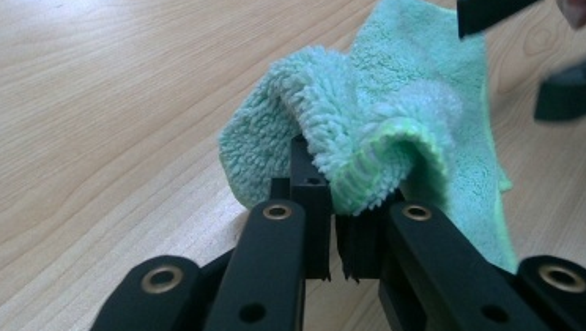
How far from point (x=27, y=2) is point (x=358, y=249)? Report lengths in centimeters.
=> 27.3cm
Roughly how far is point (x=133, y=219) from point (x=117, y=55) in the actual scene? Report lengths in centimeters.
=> 11.1cm
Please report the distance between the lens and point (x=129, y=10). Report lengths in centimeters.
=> 23.7cm
